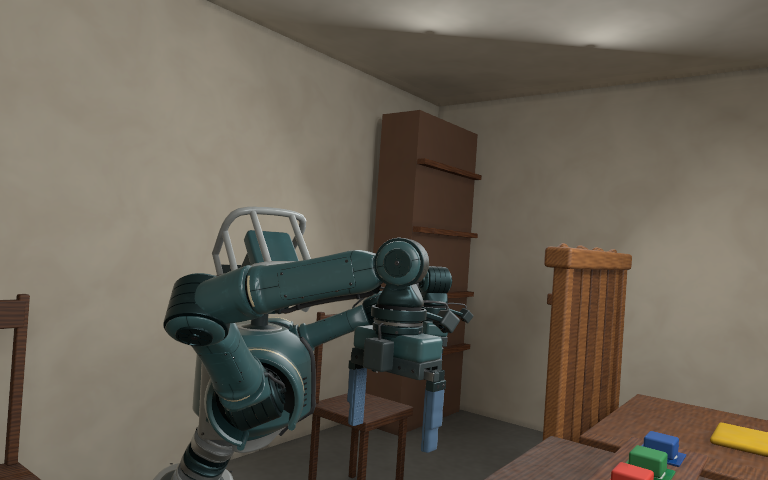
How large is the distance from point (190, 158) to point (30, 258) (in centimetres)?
95.4

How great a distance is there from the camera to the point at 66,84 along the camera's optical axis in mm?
2523

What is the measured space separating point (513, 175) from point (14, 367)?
3.683m

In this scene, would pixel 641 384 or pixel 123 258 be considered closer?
pixel 123 258

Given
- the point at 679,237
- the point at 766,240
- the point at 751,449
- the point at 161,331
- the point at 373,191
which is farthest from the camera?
the point at 373,191

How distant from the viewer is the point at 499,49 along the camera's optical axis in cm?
352.3

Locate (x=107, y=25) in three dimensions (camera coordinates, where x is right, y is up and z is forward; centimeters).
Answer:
(-134.8, 104.6, 265.6)

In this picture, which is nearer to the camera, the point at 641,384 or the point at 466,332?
the point at 641,384

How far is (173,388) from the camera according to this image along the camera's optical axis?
303.1 cm

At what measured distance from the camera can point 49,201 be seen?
249.0 cm

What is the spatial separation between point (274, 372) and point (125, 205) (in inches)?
81.89

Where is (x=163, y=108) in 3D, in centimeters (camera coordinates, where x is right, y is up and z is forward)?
(-117.6, 70.1, 290.6)

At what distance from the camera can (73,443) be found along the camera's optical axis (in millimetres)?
2624

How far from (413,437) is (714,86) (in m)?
3.219

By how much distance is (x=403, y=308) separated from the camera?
2.178 ft

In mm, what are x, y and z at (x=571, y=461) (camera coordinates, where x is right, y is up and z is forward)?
(588, -695, 1709)

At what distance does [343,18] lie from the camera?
320.1 centimetres

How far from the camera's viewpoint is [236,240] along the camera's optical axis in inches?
130.70

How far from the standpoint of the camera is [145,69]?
9.244 ft

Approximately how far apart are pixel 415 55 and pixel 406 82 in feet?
2.067

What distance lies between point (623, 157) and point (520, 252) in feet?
3.499

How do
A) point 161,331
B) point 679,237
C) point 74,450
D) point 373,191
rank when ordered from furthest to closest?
point 373,191 → point 679,237 → point 161,331 → point 74,450

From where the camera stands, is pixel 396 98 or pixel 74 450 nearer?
pixel 74 450
